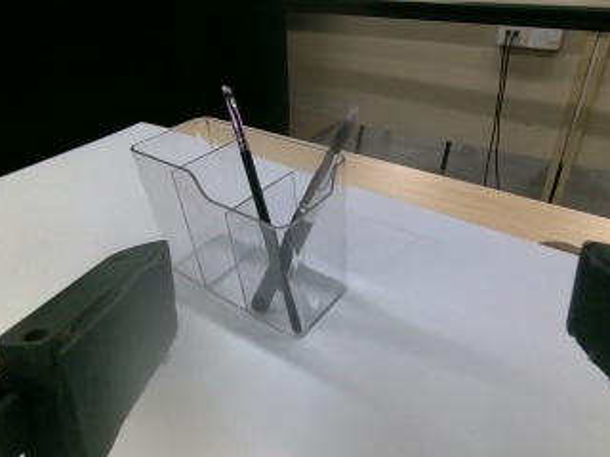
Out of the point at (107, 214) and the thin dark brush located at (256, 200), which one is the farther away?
The point at (107, 214).
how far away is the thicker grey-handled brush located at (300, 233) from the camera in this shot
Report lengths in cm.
About 22 centimeters.
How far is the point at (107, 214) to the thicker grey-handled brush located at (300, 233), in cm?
About 25 centimeters.
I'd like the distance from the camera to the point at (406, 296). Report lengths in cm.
About 28 centimeters.
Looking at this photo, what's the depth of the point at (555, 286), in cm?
About 27 centimeters.
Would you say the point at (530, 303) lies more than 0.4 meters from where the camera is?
No.
